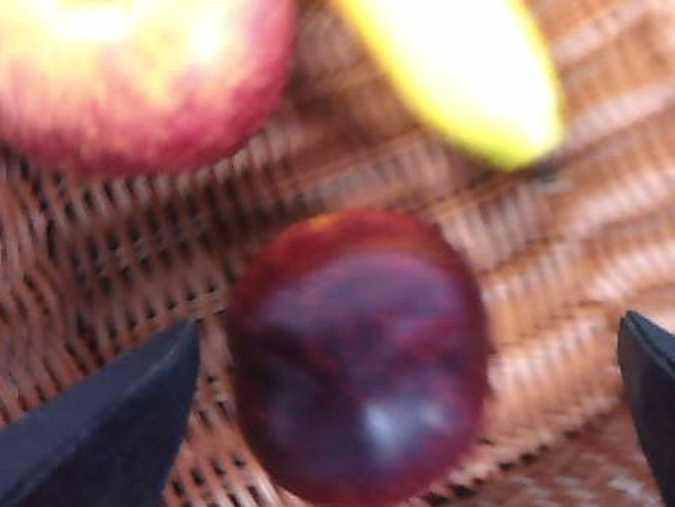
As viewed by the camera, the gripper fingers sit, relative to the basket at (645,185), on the left.
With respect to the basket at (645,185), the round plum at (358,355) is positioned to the left in the frame.
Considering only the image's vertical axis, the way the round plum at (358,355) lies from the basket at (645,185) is down.
